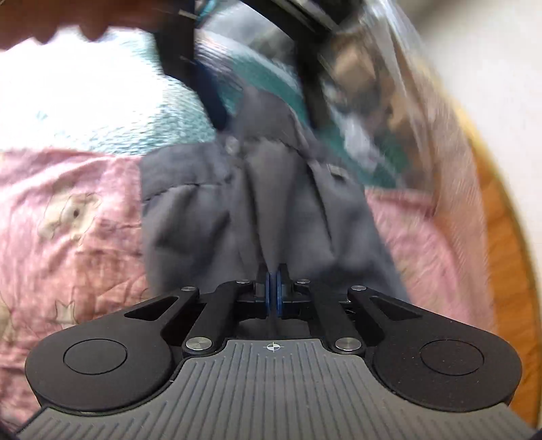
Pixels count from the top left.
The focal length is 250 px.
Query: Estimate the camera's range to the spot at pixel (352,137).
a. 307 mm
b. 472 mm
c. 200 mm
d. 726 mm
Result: b. 472 mm
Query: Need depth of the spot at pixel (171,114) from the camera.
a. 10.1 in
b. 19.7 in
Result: a. 10.1 in
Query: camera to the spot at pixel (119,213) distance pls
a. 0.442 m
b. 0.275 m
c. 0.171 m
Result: c. 0.171 m
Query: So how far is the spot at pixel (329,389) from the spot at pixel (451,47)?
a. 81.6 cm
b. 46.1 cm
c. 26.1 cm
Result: a. 81.6 cm
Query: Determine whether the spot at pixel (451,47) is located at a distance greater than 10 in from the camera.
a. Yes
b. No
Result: a. Yes
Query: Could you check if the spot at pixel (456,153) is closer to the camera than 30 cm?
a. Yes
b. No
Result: b. No
